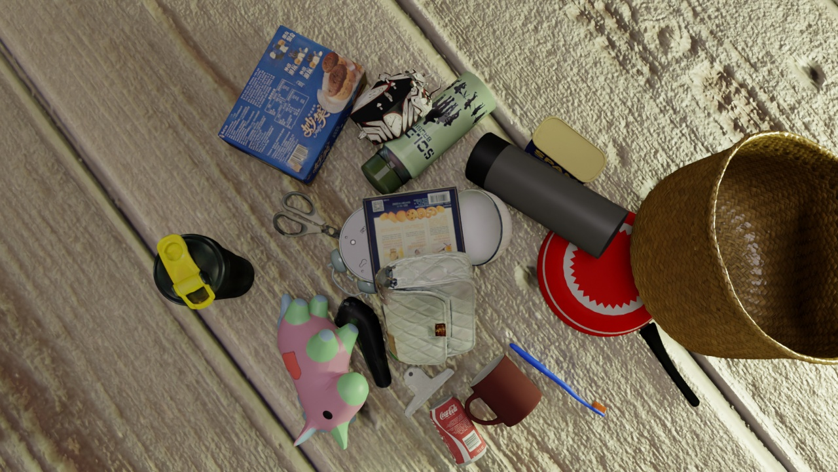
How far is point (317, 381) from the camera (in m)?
0.844
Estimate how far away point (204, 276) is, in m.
0.808
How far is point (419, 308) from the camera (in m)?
0.832
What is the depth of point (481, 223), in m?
0.901
